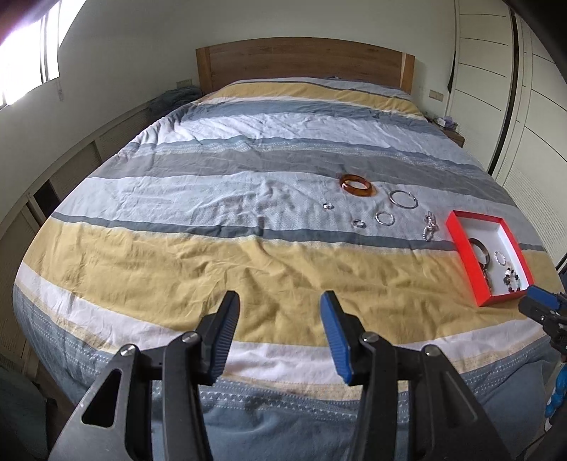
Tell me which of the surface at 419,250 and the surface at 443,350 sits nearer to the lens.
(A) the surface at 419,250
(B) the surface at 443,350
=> (B) the surface at 443,350
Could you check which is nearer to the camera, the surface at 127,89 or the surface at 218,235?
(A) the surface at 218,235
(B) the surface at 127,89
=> (A) the surface at 218,235
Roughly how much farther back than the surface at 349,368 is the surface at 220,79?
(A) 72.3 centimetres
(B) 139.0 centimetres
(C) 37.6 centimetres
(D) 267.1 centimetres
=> (B) 139.0 centimetres
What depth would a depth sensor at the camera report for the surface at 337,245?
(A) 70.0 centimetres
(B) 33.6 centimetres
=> (B) 33.6 centimetres
